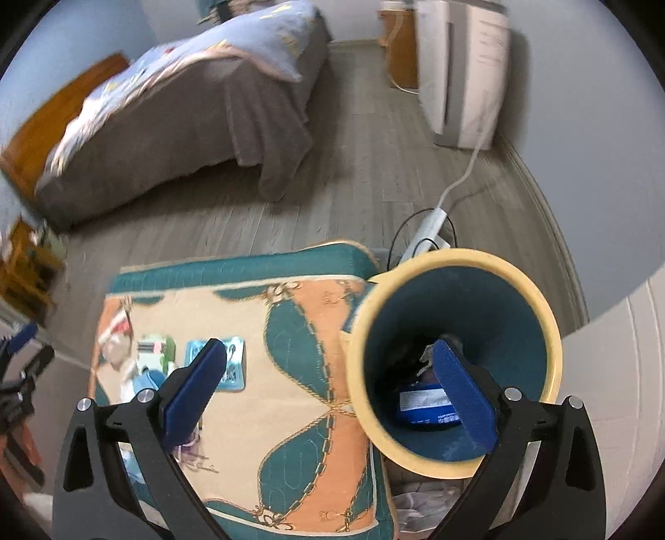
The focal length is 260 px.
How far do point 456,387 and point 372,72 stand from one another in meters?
1.928

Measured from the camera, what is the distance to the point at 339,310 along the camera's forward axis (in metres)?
0.306

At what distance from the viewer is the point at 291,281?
1.090ft

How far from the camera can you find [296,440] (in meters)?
0.234

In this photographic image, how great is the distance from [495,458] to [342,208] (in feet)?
2.336

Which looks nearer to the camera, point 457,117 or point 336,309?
point 336,309

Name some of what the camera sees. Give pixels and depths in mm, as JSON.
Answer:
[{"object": "yellow-rimmed bin", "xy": [536, 299], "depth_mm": 234}, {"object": "mat", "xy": [291, 374], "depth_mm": 275}]

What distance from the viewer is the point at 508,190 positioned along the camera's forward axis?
25.97 inches

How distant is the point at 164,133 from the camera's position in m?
0.608

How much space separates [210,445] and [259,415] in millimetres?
90

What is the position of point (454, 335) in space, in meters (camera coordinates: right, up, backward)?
(0.229, -0.117, -0.416)

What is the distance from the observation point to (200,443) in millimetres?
247

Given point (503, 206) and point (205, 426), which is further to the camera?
point (503, 206)

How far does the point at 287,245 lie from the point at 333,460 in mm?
549

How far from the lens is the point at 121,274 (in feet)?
1.355

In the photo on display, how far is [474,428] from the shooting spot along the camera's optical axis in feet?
0.207

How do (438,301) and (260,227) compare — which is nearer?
(438,301)

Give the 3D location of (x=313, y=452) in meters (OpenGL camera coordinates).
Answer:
(-0.017, -0.193, -0.224)
